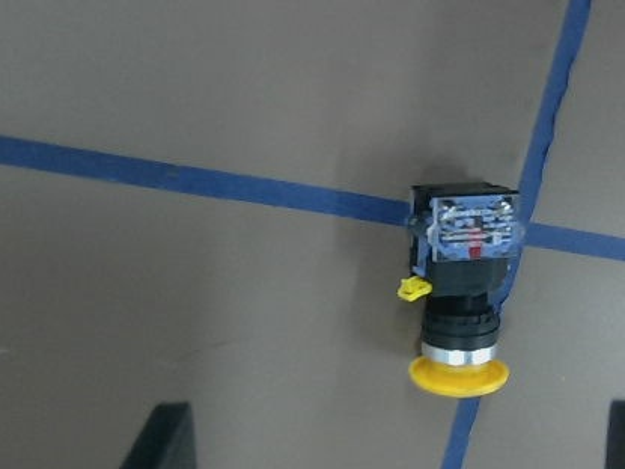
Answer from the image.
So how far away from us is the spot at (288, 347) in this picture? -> The spot at (288, 347) sits about 28.6 cm away.
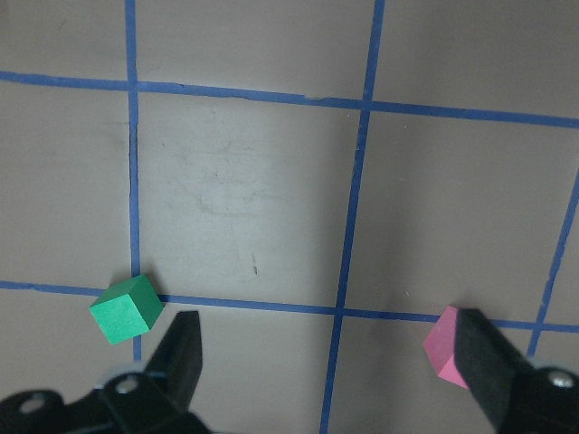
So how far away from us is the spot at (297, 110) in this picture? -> The spot at (297, 110) sits about 43.8 cm away.
